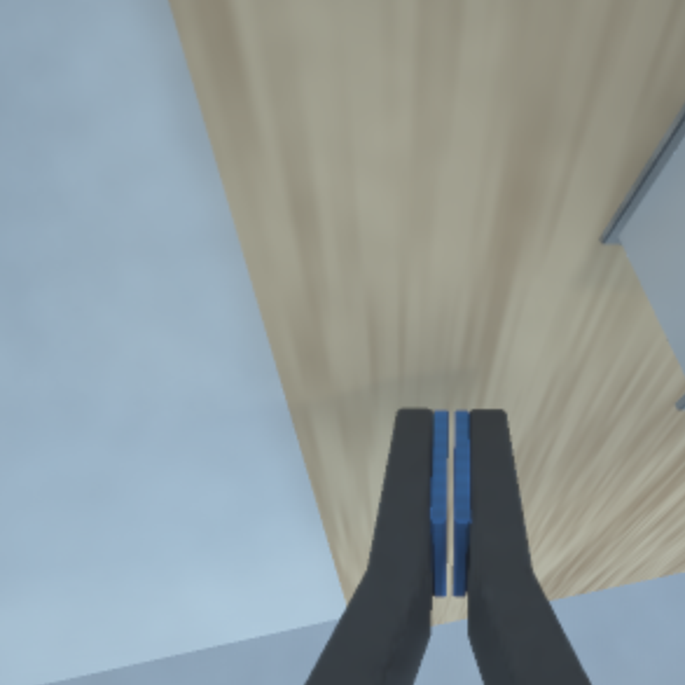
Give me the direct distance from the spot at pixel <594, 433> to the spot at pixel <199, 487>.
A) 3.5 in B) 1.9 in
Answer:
A
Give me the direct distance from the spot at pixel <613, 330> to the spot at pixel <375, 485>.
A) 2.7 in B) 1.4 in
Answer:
A
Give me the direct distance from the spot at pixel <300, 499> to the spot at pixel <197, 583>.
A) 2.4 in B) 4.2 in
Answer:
A
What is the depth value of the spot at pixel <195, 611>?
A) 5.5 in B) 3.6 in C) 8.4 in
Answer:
C
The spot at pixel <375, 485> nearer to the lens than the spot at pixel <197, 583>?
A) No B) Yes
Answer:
B
